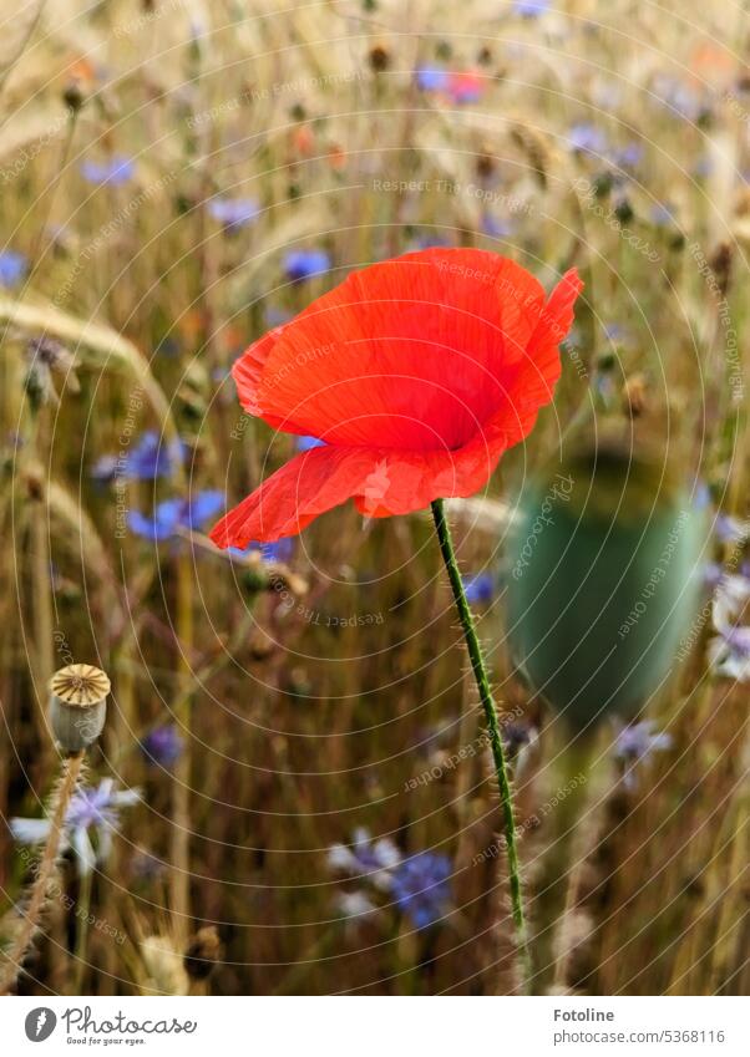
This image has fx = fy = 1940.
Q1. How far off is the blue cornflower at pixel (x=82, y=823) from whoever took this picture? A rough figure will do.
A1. approximately 46 cm

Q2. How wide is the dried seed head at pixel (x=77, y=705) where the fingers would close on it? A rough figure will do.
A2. approximately 1 cm

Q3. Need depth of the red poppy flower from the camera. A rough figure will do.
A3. approximately 36 cm

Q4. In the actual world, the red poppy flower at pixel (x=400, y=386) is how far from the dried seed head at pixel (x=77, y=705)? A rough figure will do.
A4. approximately 9 cm

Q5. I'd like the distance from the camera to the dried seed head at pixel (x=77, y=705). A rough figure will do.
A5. approximately 37 cm

